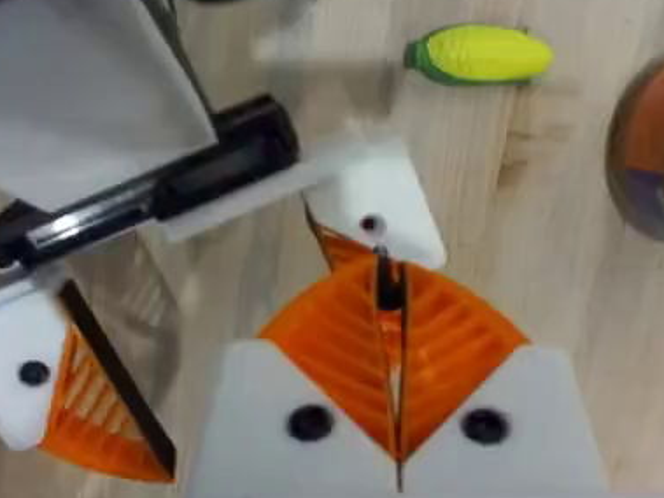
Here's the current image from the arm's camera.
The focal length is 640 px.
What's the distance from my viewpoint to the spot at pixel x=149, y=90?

Approx. 16.2 cm

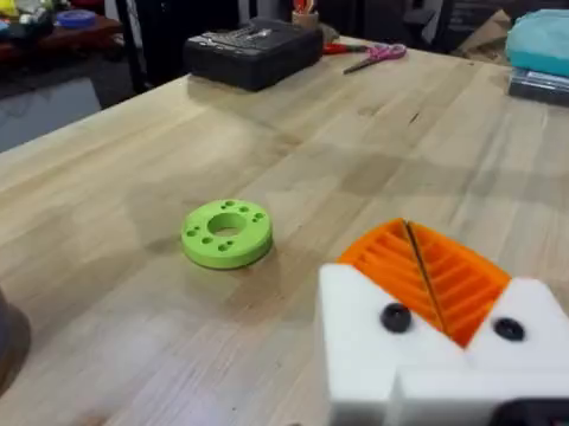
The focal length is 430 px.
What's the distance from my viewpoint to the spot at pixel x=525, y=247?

Approx. 42.6 cm

